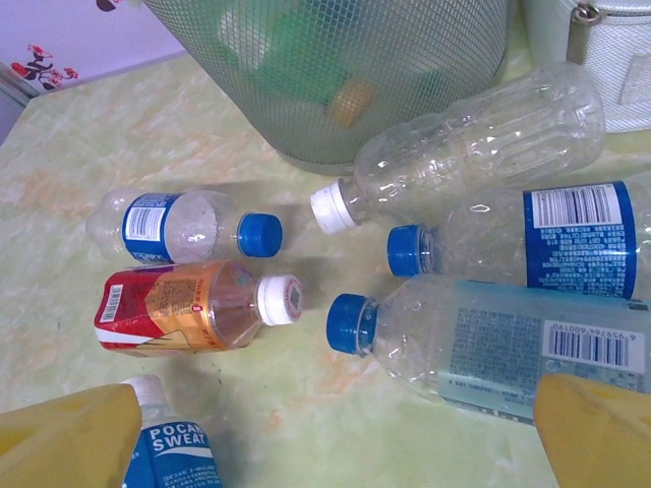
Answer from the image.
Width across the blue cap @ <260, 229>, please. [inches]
1.2 inches.
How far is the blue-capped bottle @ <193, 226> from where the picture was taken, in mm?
270 millimeters.
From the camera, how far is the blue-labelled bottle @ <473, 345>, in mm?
165 millimeters.
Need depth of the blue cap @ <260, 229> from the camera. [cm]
26.1 centimeters.
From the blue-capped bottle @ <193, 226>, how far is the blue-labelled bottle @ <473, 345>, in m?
0.193 meters.
